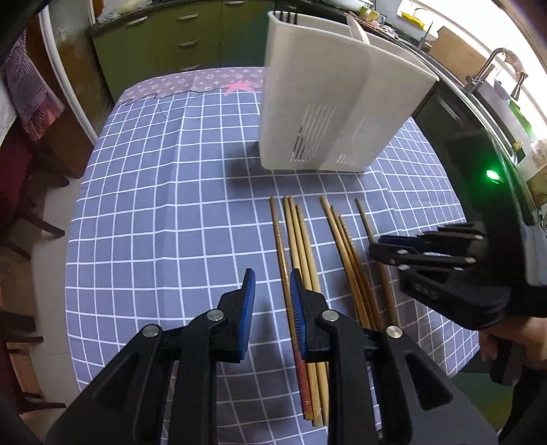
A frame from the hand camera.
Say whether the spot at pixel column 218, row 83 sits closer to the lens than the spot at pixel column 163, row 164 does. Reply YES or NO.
NO.
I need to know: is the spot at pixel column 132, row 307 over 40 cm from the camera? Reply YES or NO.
NO.
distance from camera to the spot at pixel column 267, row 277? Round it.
The camera is 18 cm from the spot at pixel column 267, row 277.
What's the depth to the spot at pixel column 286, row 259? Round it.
Its depth is about 19 cm.
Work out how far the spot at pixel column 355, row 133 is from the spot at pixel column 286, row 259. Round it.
approx 14 cm
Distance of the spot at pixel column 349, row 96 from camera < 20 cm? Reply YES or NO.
YES.
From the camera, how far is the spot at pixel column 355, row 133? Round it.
I'd say 17 cm.
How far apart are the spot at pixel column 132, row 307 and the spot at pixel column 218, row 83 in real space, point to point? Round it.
Around 35 cm, point to point.
